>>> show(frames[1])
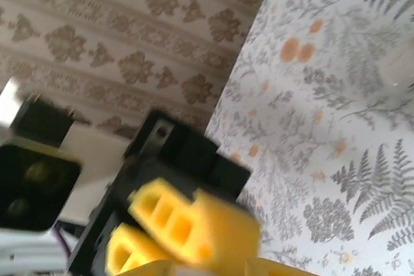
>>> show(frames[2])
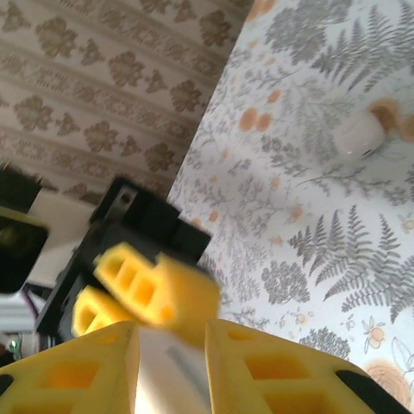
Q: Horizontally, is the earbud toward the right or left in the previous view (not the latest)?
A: right
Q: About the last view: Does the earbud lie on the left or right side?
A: right
